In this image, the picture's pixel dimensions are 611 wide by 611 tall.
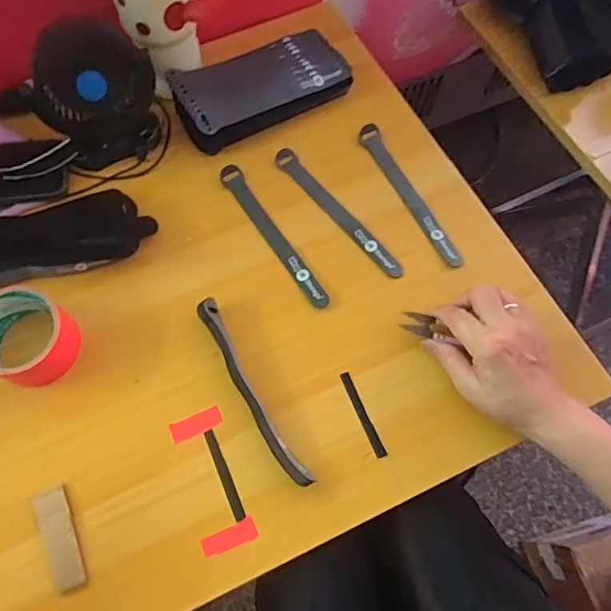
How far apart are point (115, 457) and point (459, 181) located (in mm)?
466

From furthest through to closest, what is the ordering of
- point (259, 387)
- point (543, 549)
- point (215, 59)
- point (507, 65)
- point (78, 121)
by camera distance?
1. point (543, 549)
2. point (507, 65)
3. point (215, 59)
4. point (78, 121)
5. point (259, 387)

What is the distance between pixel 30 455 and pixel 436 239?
1.503ft

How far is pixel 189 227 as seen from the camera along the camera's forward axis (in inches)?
20.55

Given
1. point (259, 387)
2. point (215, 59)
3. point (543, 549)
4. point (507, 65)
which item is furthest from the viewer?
point (543, 549)

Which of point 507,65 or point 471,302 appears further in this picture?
point 507,65

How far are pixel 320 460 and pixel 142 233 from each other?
0.302 metres

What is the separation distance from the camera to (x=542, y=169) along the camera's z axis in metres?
1.149

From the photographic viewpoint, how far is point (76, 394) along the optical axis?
0.443 metres

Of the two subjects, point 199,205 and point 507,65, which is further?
point 507,65

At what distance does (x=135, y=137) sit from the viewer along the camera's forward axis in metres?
0.549

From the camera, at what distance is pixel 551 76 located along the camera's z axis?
66.3 cm

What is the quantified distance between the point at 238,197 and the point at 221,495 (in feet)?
1.039

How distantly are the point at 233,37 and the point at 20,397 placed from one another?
1.586 ft

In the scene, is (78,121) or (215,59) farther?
(215,59)

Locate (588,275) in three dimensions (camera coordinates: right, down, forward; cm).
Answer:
(54.1, -5.4, 97.2)

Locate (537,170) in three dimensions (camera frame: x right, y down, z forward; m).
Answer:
(0.526, -0.304, 1.159)

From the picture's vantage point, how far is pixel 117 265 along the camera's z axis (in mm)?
496

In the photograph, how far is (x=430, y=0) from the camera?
2.521 feet

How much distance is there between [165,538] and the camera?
39.4 centimetres

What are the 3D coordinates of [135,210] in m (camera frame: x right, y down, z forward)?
(-0.185, -0.102, 0.512)

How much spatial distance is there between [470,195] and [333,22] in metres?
0.277

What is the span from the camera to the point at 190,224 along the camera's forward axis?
524 millimetres
